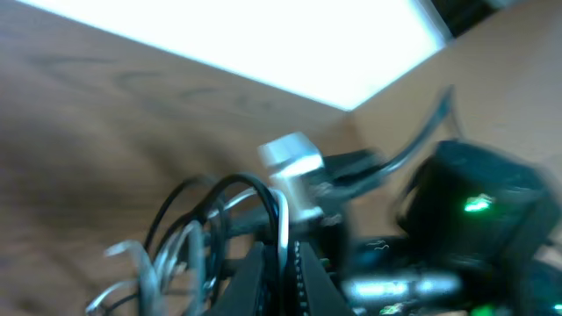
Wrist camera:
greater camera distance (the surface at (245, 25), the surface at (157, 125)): the surface at (245, 25)
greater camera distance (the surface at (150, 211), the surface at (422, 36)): the surface at (422, 36)
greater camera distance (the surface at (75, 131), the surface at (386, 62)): the surface at (386, 62)
